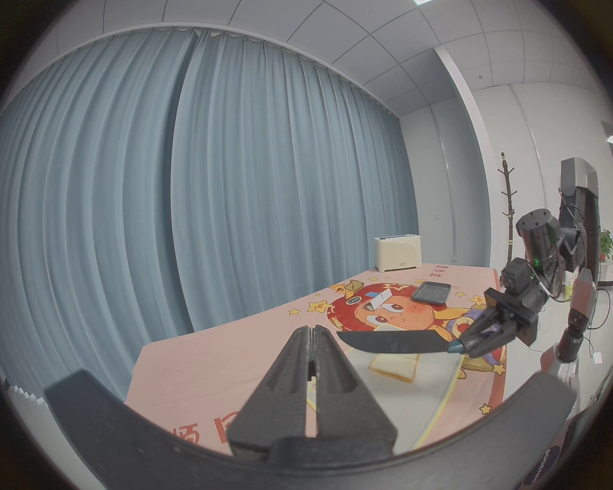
For this image, determine the depth of the bread at pixel (395, 366).

It's roughly 21.8cm from the lens.

the depth at the surface at (173, 122)?

64.9cm or so.

Ranking the surface at (283, 372) and the dark plate at pixel (432, 293) by distance from the camera, which comes out farther?

Looks like the dark plate at pixel (432, 293).

Which is nearer to the camera, would you say: the surface at (341, 317) or the surface at (265, 143)?

The surface at (341, 317) is the nearer one.

Next: the surface at (365, 247) or the surface at (269, 248), which is closer to the camera?

Should be the surface at (269, 248).

Has the surface at (282, 222) got more than 63cm of space between it and the camera? Return a boolean.

true

